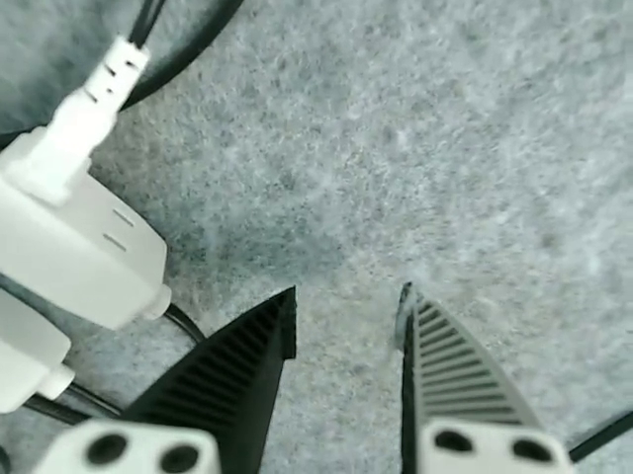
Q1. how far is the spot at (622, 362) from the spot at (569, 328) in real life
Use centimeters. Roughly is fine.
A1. 3cm.

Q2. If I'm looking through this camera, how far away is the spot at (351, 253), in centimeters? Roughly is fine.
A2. 14cm.

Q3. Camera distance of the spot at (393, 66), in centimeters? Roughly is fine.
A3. 12cm.

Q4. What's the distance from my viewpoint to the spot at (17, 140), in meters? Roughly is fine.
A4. 0.10m.

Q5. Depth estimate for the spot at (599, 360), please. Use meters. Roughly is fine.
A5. 0.17m.

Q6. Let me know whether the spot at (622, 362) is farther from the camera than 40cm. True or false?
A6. False.

